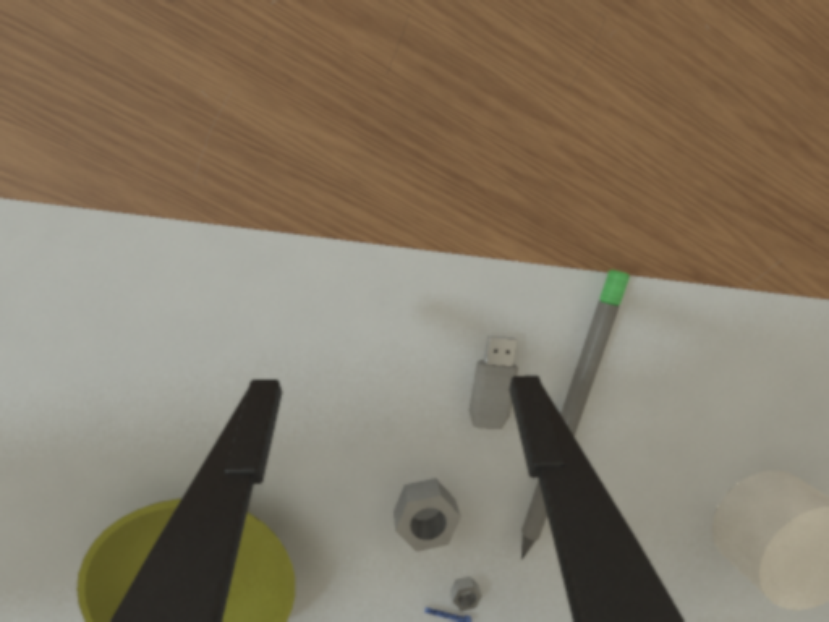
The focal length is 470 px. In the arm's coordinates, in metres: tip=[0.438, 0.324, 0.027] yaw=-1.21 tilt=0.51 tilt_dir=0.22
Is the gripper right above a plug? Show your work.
Plug: at (493, 384)
Going straight down, the gripper lands at: (384, 330)
Error right in the image ≈ 0.046 m
Error up in the image ≈ -0.023 m
Image right, in the arm's axes = (cos(yaw), sin(yaw)) = (cos(-1.21), sin(-1.21)) = (0.353, -0.936)
Image up, in the arm's axes = (-sin(yaw), cos(yaw)) = (0.936, 0.353)
Move = error right × image right + error up × image up = 0.046 × (0.353, -0.936) + (-0.023) × (0.936, 0.353) = (-0.005, -0.051) m
Goal = tip + move = (0.438, 0.324) + (-0.005, -0.051) = (0.433, 0.273) m
Distance to move = √((-0.005)² + (-0.051)²) = 0.051 m
Lined up (within 0.02 m)? 0.051 ≥ 0.02, so no
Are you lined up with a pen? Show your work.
Pen: at (580, 387)
Going straight down, the gripper lands at: (384, 330)
Error right in the image ≈ 0.085 m
Error up in the image ≈ -0.027 m
Image right, in the arm's axes = (cos(yaw), sin(yaw)) = (cos(-1.21), sin(-1.21)) = (0.353, -0.936)
Image up, in the arm's axes = (-sin(yaw), cos(yaw)) = (0.936, 0.353)
Move = error right × image right + error up × image up = 0.085 × (0.353, -0.936) + (-0.027) × (0.936, 0.353) = (0.005, -0.089) m
Goal = tip + move = (0.438, 0.324) + (0.005, -0.089) = (0.443, 0.235) m
Distance to move = √(0.005² + (-0.089)²) = 0.089 m
Lined up (within 0.02 m)? 0.089 ≥ 0.02, so no
